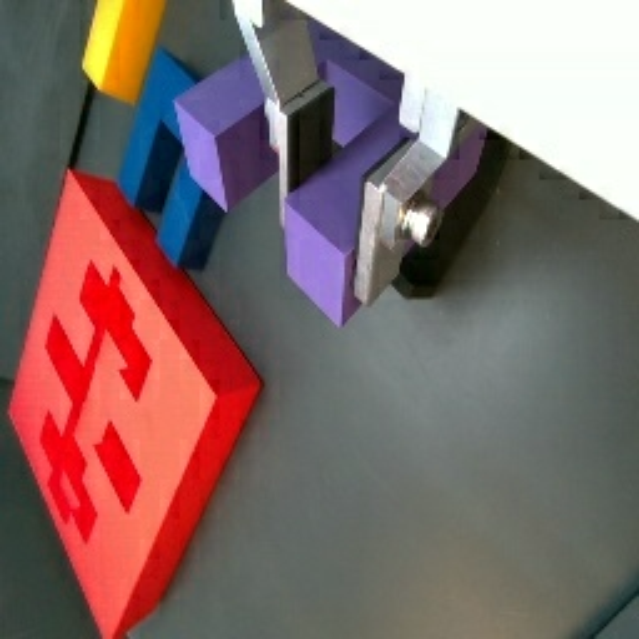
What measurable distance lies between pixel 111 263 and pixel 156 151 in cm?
8.2

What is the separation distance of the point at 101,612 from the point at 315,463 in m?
0.235

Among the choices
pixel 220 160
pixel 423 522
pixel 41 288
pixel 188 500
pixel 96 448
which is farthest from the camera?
pixel 41 288

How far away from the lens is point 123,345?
1.140 feet

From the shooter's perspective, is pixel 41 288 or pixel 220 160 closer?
pixel 220 160

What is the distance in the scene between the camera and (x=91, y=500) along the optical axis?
382 millimetres

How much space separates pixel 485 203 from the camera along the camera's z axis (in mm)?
222

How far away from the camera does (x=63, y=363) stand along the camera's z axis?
38.5cm

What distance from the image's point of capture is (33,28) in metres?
0.389

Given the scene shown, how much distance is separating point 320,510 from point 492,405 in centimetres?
13.5

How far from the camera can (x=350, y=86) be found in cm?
19.4

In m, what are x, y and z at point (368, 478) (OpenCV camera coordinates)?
(0.039, 0.080, 0.268)

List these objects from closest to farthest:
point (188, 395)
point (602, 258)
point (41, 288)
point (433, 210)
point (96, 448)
point (433, 210) → point (602, 258) → point (188, 395) → point (96, 448) → point (41, 288)

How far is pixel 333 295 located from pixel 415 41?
8.3cm

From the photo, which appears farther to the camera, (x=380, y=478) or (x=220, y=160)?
(x=380, y=478)

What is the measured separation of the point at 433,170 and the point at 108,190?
1.146 ft

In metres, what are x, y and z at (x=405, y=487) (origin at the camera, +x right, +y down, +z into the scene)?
(0.061, 0.081, 0.255)

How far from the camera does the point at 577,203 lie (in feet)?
0.661

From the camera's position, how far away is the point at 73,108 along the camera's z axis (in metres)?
0.423

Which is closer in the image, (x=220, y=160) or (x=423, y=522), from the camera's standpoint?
(x=220, y=160)

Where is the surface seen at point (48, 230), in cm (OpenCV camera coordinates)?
(-31.7, -8.3, 46.6)

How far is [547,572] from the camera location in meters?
0.214

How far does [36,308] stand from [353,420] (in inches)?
13.30
